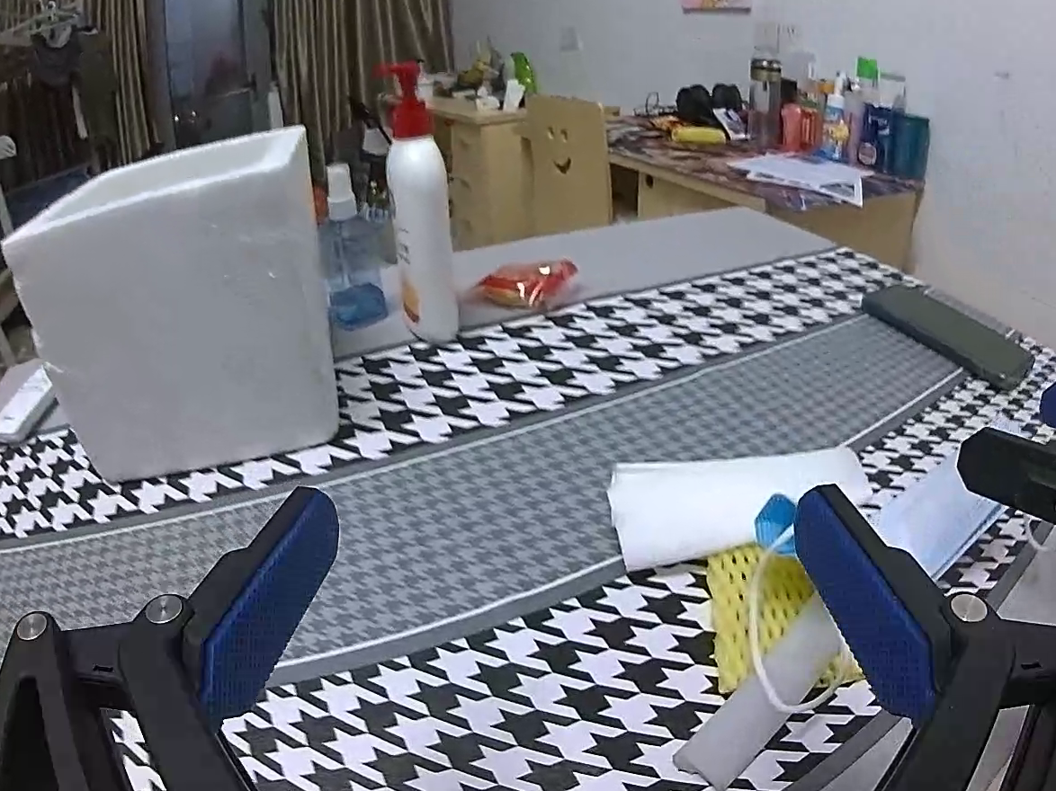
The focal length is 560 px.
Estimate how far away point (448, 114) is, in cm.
198.9
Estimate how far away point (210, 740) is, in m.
0.042
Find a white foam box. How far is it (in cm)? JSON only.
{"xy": [173, 289], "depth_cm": 22.1}
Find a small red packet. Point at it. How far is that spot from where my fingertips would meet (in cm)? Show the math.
Where the fingertips would meet: at (563, 473), depth ≈ 13.1 cm
Small red packet: at (517, 285), depth ≈ 44.4 cm
Ahead = object depth - fingertip depth = 44.4 - 13.1 = 31.3 cm
Right of the fingertips ≈ -3.7 cm
Down from the fingertips ≈ -7.0 cm
Total distance = √(ahead² + right² + down²) = √(31.3² + (-3.7)² + (-7.0)²) = 32.3 cm
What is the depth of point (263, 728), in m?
0.144
